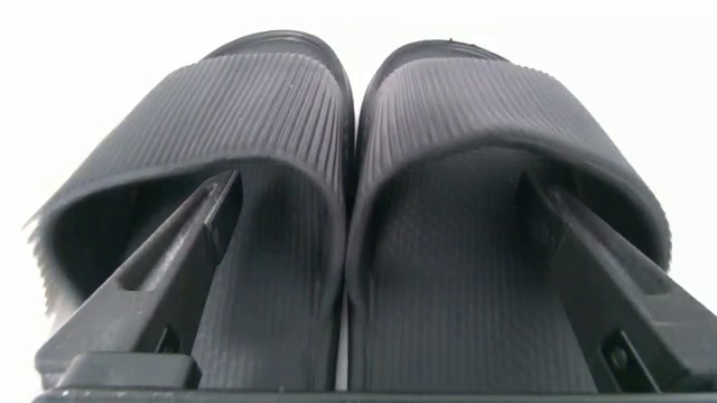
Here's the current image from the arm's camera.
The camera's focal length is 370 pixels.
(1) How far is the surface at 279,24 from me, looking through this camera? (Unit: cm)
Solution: Approximately 17.8 centimeters.
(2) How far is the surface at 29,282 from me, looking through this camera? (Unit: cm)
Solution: Approximately 17.8 centimeters.
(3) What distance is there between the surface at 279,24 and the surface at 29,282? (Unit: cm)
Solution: I get 17.6 centimeters.
